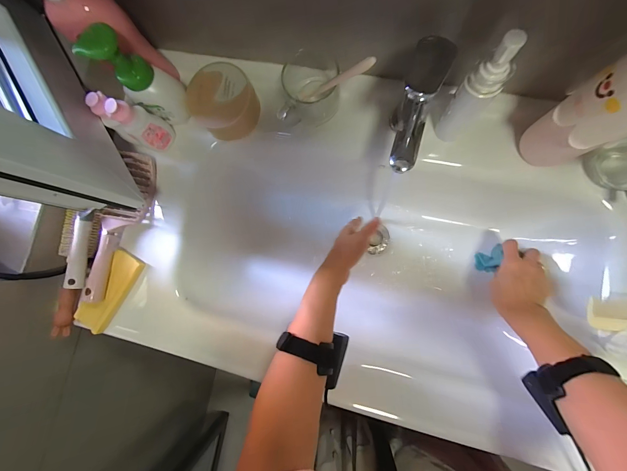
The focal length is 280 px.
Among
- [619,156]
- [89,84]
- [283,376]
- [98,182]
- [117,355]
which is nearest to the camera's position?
[283,376]

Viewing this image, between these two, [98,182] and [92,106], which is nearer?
[98,182]

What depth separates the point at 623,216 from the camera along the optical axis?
1.272 feet

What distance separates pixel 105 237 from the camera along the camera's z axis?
0.45m

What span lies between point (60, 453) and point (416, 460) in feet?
2.31

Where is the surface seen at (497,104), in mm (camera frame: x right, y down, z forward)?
(277, -198, 417)

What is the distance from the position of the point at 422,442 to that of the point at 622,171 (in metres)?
0.54

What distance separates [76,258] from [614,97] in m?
0.69

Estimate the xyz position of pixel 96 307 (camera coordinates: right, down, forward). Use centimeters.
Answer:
(-35.1, 11.6, 44.8)

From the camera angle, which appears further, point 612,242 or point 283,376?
point 612,242

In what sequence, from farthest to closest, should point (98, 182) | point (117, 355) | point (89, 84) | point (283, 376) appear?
point (117, 355)
point (89, 84)
point (98, 182)
point (283, 376)

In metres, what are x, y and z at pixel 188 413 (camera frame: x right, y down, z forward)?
(-0.479, 0.682, 1.058)

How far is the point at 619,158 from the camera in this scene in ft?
1.27

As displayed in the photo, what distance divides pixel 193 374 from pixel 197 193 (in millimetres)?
897

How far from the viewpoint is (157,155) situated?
475mm

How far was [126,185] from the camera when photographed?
1.232 ft

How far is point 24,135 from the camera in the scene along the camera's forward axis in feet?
0.91

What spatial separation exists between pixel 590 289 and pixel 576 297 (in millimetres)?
22

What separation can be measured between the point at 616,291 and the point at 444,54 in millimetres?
405

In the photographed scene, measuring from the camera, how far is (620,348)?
357 mm

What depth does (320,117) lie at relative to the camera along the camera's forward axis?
459 mm

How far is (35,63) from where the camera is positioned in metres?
0.35

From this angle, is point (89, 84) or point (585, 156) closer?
point (585, 156)
